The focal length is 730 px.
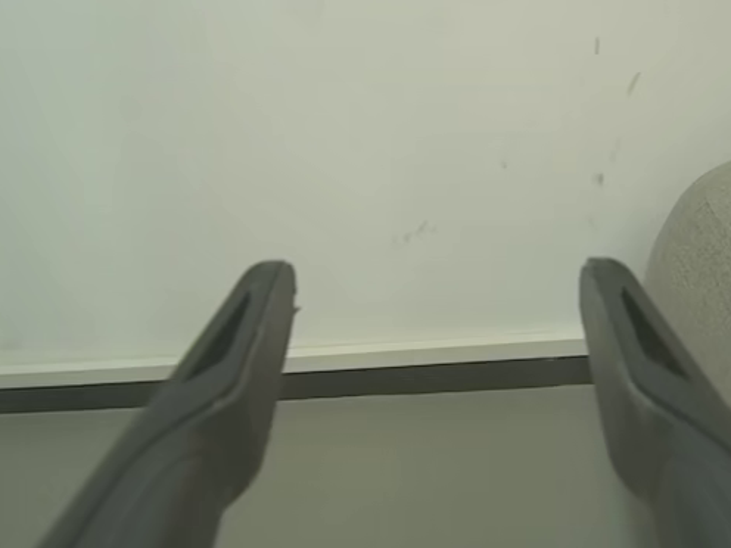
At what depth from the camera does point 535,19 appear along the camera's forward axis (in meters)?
0.609

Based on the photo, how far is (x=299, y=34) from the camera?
65.1cm

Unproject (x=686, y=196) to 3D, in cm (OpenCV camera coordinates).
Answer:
(24.8, -6.0, 52.6)

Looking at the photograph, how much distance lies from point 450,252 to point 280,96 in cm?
22.8

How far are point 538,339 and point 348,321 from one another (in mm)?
213

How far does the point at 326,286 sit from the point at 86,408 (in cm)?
35.9

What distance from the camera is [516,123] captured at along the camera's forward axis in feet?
2.158

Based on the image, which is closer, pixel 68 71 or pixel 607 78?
pixel 607 78

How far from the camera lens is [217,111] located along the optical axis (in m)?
0.700

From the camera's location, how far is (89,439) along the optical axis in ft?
2.864

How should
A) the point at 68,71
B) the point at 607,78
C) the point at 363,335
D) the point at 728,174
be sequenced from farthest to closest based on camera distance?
the point at 363,335 > the point at 68,71 > the point at 607,78 > the point at 728,174

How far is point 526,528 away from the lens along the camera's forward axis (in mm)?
660

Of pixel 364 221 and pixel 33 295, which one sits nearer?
pixel 364 221

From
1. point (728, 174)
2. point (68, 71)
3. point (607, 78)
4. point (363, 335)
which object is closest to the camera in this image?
point (728, 174)

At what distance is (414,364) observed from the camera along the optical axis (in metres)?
0.804

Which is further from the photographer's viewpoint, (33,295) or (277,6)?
(33,295)

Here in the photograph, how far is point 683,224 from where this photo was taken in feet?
1.651

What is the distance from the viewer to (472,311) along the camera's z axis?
772 mm

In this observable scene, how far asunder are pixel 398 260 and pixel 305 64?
0.719 feet

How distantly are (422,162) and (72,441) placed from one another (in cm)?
53.1

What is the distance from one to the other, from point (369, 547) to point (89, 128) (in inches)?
19.23

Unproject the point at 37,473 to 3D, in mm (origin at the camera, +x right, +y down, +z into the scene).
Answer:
(-364, 224, 843)

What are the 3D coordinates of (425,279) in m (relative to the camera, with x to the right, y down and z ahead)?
(0.063, 0.006, 0.760)
